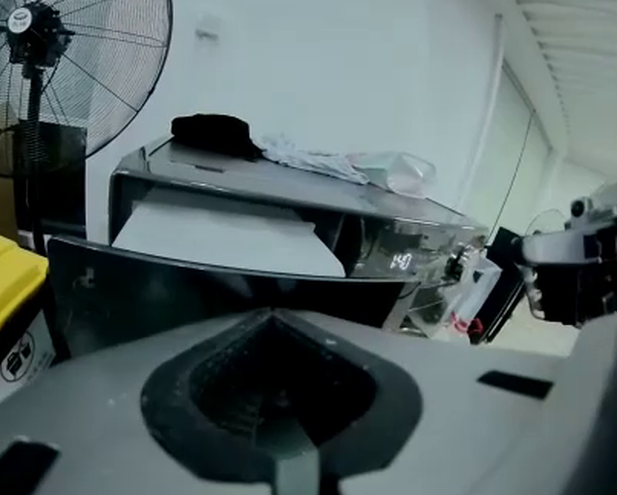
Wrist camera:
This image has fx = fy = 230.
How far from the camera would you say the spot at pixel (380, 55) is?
Somewhere near 85.7 cm.
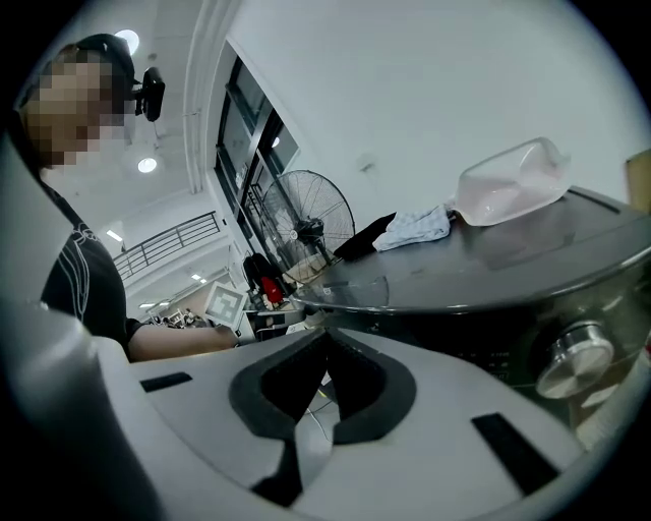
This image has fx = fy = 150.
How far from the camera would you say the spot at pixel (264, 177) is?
Somewhere near 229.2 cm.
